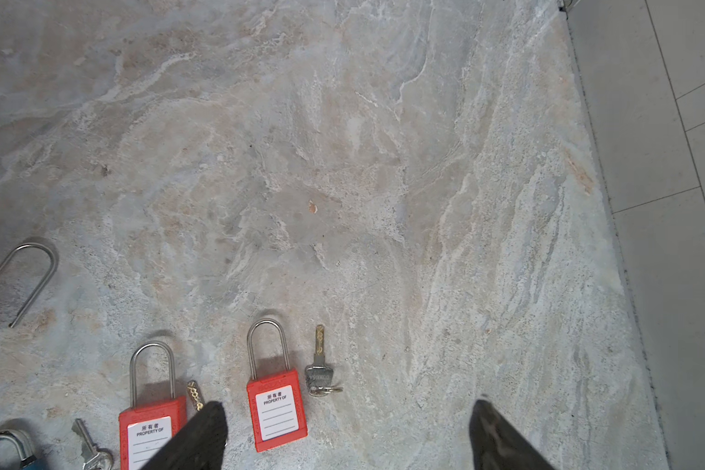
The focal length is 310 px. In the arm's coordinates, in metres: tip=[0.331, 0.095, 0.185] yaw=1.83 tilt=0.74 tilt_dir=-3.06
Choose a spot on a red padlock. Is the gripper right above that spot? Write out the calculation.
Red padlock: at (274, 392)
Going straight down, the gripper lands at: (303, 364)
Gap right in the image: about -0.022 m
Gap up in the image: about -0.017 m
Image right, in the arm's axes = (cos(yaw), sin(yaw)) = (cos(1.83), sin(1.83)) = (-0.256, 0.967)
Image up, in the arm's axes = (-sin(yaw), cos(yaw)) = (-0.967, -0.256)
Move = gap right * image right + gap up * image up = -0.022 * (-0.256, 0.967) + (-0.017) * (-0.967, -0.256) = (0.022, -0.017) m
New position = tip + move = (0.331, 0.095) + (0.022, -0.017) = (0.353, 0.078) m
Length of the move = sqrt(0.022^2 + (-0.017)^2) = 0.028 m
Lined up (within 0.02 m)? 0.028 >= 0.02, so no
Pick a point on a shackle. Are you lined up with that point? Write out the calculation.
Shackle: at (268, 320)
Going straight down, the gripper lands at: (303, 364)
Gap right in the image: about -0.029 m
Gap up in the image: about 0.034 m
Image right, in the arm's axes = (cos(yaw), sin(yaw)) = (cos(1.83), sin(1.83)) = (-0.256, 0.967)
Image up, in the arm's axes = (-sin(yaw), cos(yaw)) = (-0.967, -0.256)
Move = gap right * image right + gap up * image up = -0.029 * (-0.256, 0.967) + 0.034 * (-0.967, -0.256) = (-0.025, -0.037) m
New position = tip + move = (0.331, 0.095) + (-0.025, -0.037) = (0.306, 0.058) m
Length of the move = sqrt((-0.025)^2 + (-0.037)^2) = 0.045 m
Lined up (within 0.02 m)? 0.045 >= 0.02, so no
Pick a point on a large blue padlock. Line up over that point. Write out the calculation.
Large blue padlock: at (33, 467)
Going straight down, the gripper lands at: (303, 364)
Gap right in the image: about -0.179 m
Gap up in the image: about -0.055 m
Image right, in the arm's axes = (cos(yaw), sin(yaw)) = (cos(1.83), sin(1.83)) = (-0.256, 0.967)
Image up, in the arm's axes = (-sin(yaw), cos(yaw)) = (-0.967, -0.256)
Move = gap right * image right + gap up * image up = -0.179 * (-0.256, 0.967) + (-0.055) * (-0.967, -0.256) = (0.099, -0.159) m
New position = tip + move = (0.331, 0.095) + (0.099, -0.159) = (0.430, -0.064) m
Length of the move = sqrt(0.099^2 + (-0.159)^2) = 0.187 m
Already lined up (within 0.02 m)? 0.187 >= 0.02, so no
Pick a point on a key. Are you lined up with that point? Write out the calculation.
Key: at (97, 457)
Going straight down, the gripper lands at: (303, 364)
Gap right in the image: about -0.145 m
Gap up in the image: about -0.056 m
Image right, in the arm's axes = (cos(yaw), sin(yaw)) = (cos(1.83), sin(1.83)) = (-0.256, 0.967)
Image up, in the arm's axes = (-sin(yaw), cos(yaw)) = (-0.967, -0.256)
Move = gap right * image right + gap up * image up = -0.145 * (-0.256, 0.967) + (-0.056) * (-0.967, -0.256) = (0.091, -0.126) m
New position = tip + move = (0.331, 0.095) + (0.091, -0.126) = (0.422, -0.031) m
Length of the move = sqrt(0.091^2 + (-0.126)^2) = 0.155 m
Lined up (within 0.02 m)? 0.155 >= 0.02, so no
